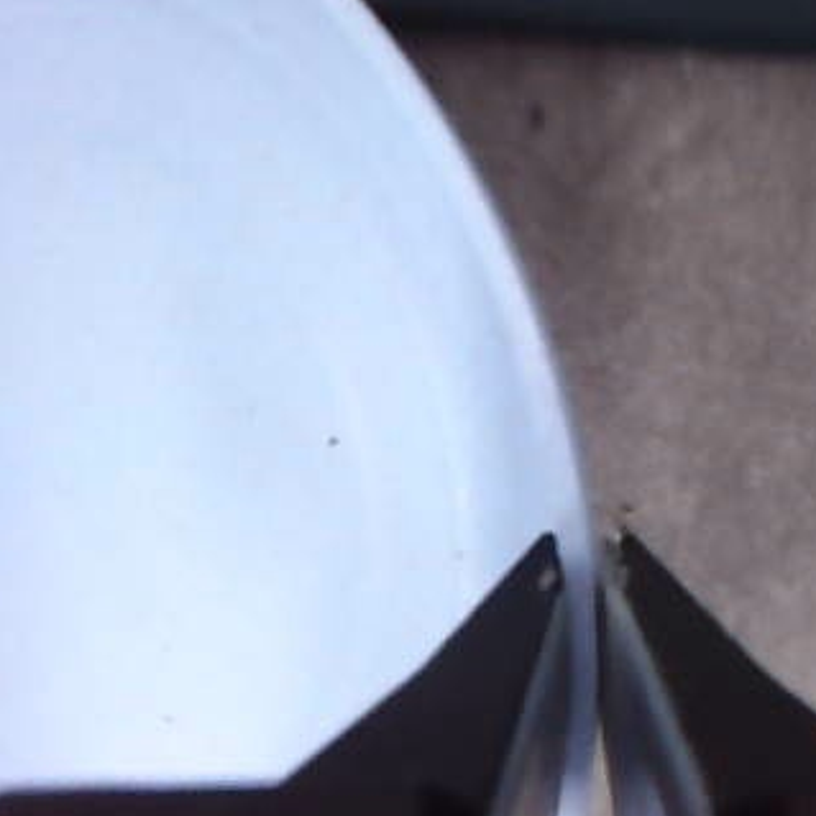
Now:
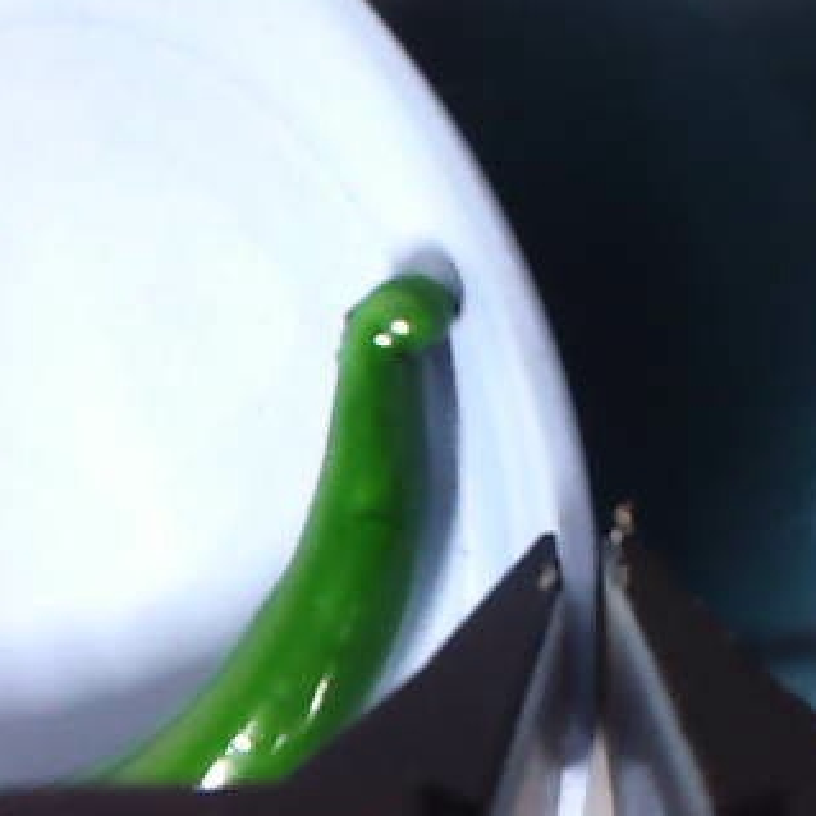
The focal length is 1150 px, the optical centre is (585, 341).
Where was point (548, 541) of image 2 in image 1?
on the gripper
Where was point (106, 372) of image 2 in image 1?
out of view
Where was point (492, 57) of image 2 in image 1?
out of view
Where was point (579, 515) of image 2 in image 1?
moved
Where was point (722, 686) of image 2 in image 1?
on the gripper
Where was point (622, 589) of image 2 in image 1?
on the gripper
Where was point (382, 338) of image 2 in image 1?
out of view
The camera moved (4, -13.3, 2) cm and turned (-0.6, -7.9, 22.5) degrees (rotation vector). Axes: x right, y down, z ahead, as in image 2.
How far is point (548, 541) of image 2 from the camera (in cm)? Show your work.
Same point in image 1: it moves with the camera, so can't triangulate
Depth by eye ≈ 12.5 cm
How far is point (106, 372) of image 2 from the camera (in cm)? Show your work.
Same point in image 1: out of view, so can't triangulate
Depth by eye ≈ 17.6 cm
